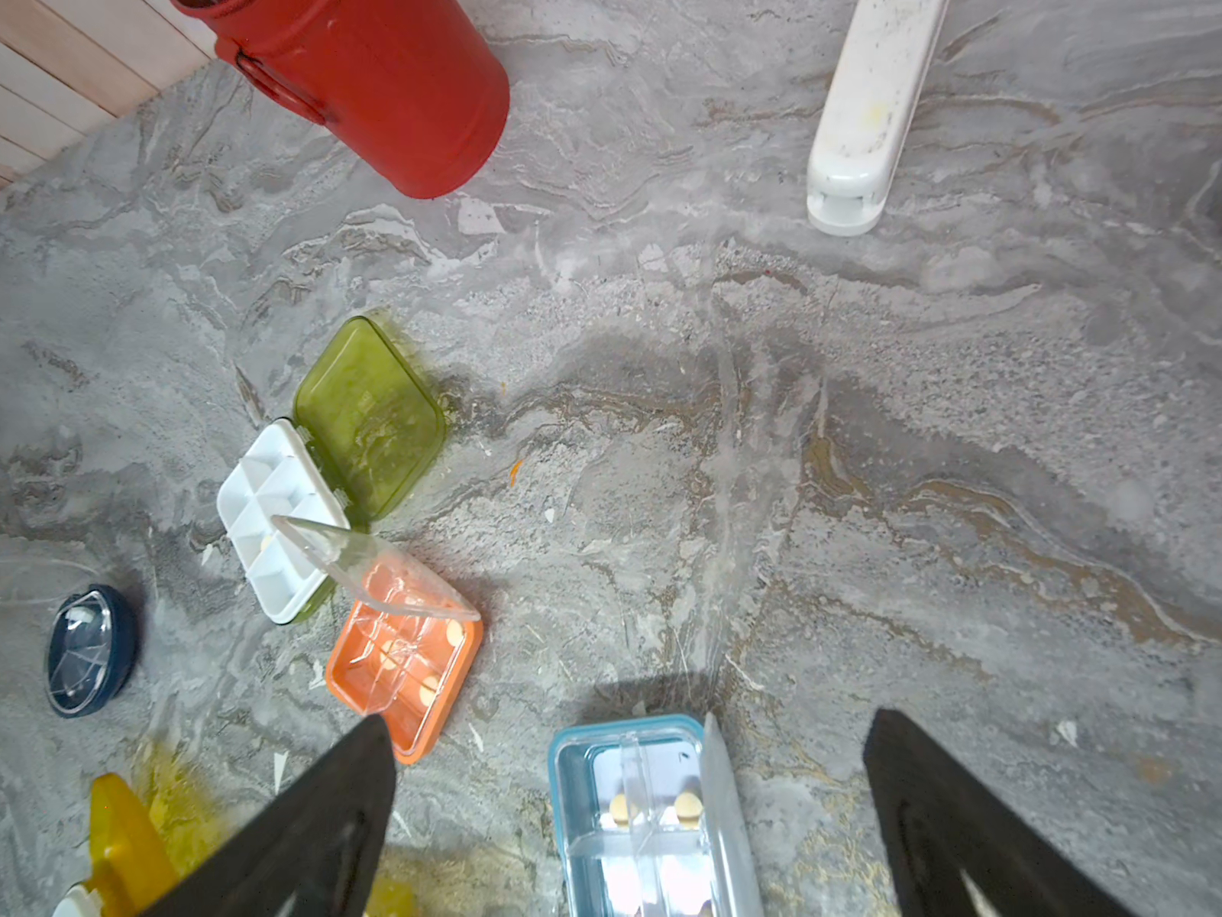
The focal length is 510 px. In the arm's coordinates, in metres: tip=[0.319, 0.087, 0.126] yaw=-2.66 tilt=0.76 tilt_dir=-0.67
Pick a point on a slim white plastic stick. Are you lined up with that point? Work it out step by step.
Slim white plastic stick: pixel (893, 40)
Where the gripper would land if lowered vertically: (747, 655)
Offset right in the picture: about 0.067 m
Offset up in the picture: about 0.204 m
Picture right, in the arm's axes = (cos(yaw), sin(yaw)) = (cos(-2.66), sin(-2.66)) = (-0.886, -0.463)
Picture up, in the arm's axes = (-sin(yaw), cos(yaw)) = (0.463, -0.886)
Move = offset right * picture right + offset up * picture up = 0.067 * (-0.886, -0.463) + 0.204 * (0.463, -0.886) = (0.035, -0.212) m
Target = tip + move = (0.319, 0.087) + (0.035, -0.212) = (0.354, -0.125) m
Length of the move = sqrt(0.035^2 + (-0.212)^2) = 0.215 m
Lined up (within 0.02 m)? 0.215 >= 0.02, so no
